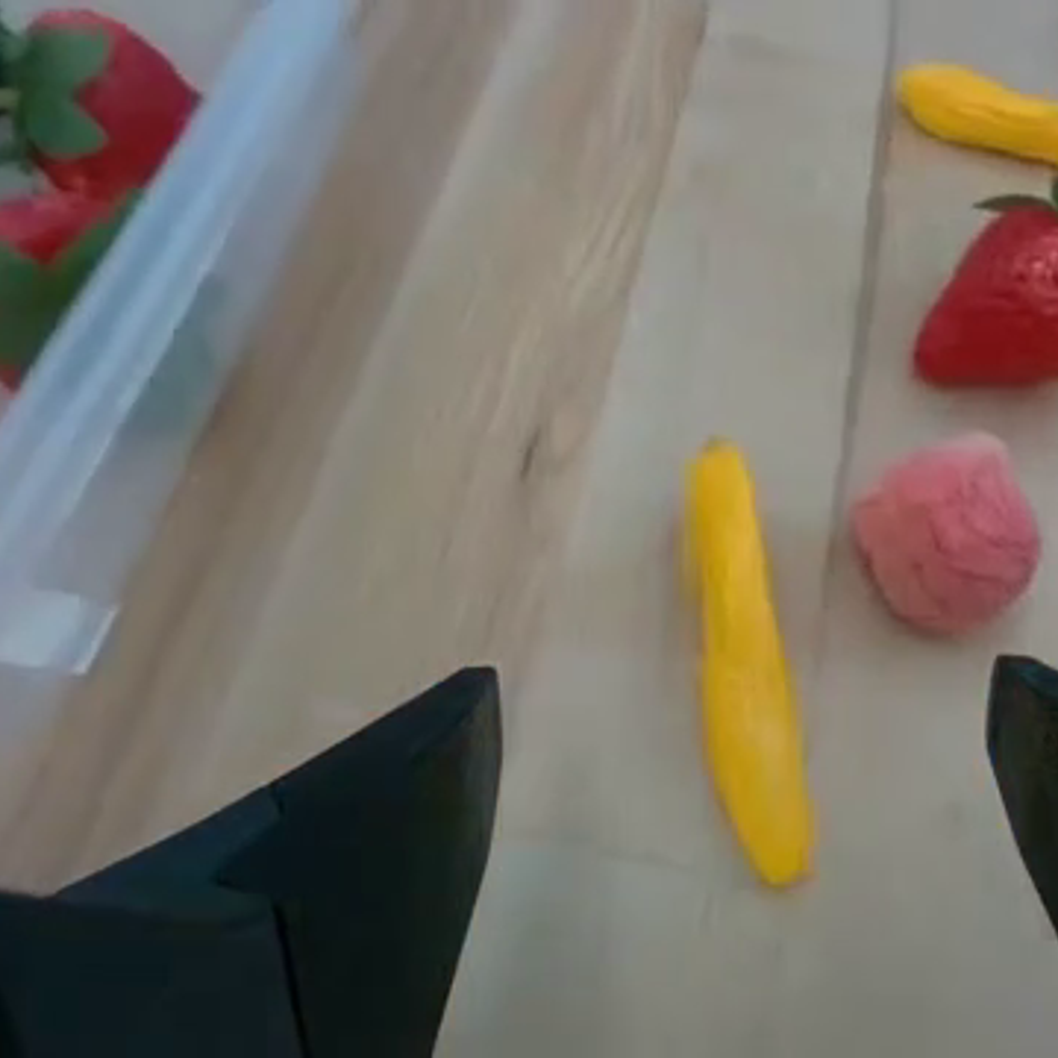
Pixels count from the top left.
If the robot picked up the pink berry, it would carry it to the small yellow pepper by moving it to the left in the frame.
For horizontal centring in the image, the strawberry at pixel (x=1041, y=286) has to move to the left.
Looking at the image, the strawberry at pixel (x=1041, y=286) is positioned relative to the small yellow pepper in this vertical direction: up.
The pink berry is the target; the vertical direction the strawberry at pixel (x=1041, y=286) needs to travel in the image is down.
